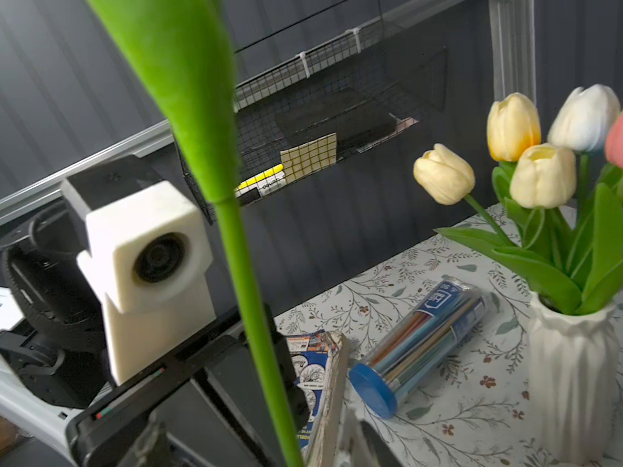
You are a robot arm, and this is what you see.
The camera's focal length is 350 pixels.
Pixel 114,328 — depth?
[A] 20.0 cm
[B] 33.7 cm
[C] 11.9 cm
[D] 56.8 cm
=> [C]
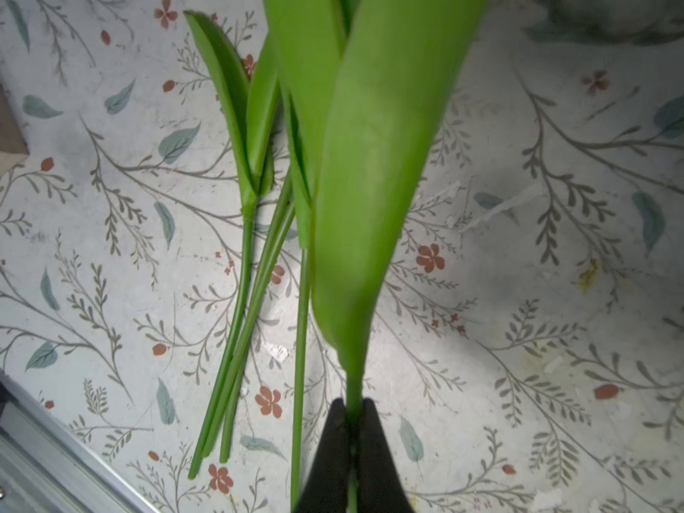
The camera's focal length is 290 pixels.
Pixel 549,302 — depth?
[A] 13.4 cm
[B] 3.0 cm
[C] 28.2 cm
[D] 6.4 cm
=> [A]
